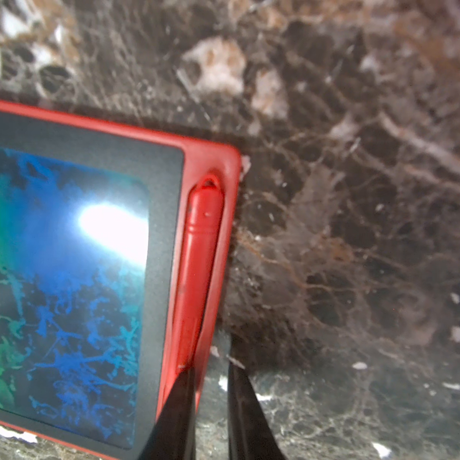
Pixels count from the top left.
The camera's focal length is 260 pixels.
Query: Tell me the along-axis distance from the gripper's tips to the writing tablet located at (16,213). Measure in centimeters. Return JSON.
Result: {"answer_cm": 1.7}
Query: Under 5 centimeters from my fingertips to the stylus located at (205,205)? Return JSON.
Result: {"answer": false}
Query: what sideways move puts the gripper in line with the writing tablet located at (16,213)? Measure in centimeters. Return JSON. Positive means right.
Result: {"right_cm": -6.5}
